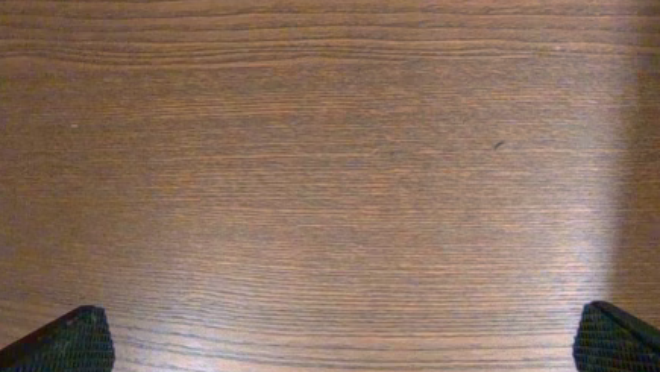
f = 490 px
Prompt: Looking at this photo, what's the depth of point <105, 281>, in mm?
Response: 274 mm

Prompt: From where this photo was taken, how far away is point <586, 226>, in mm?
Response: 237 mm

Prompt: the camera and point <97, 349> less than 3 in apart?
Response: no

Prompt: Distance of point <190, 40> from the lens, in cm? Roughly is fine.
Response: 23 cm

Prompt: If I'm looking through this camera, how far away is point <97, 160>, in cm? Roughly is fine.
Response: 26 cm

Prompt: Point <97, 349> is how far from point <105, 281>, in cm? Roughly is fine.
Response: 20 cm

